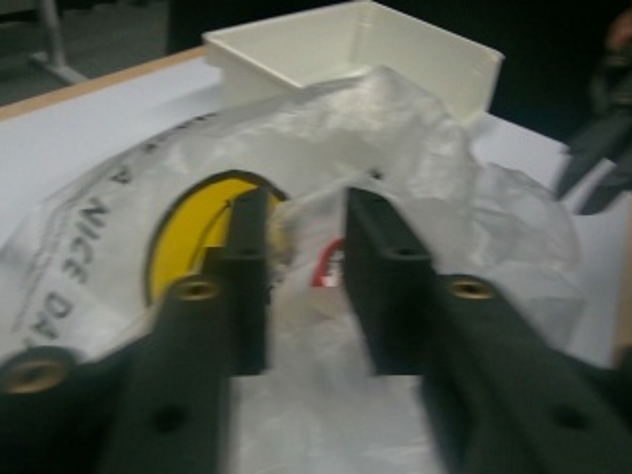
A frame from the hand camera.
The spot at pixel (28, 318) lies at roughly 19.8 centimetres from the camera.
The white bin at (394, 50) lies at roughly 55.9 centimetres from the camera.
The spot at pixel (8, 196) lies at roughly 29.7 centimetres from the camera.
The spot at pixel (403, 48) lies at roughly 55.2 centimetres from the camera.
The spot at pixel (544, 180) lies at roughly 47.9 centimetres from the camera.
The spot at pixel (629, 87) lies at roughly 21.3 centimetres from the camera.
